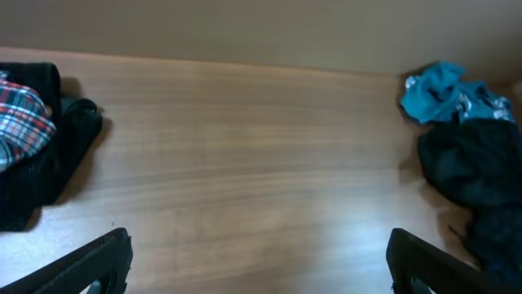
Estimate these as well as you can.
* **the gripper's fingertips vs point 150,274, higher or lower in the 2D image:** Higher.
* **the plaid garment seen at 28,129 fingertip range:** 0.344m.
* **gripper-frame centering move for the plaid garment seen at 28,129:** 0.270m left, 0.042m down.
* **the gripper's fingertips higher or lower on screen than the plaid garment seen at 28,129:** Lower.
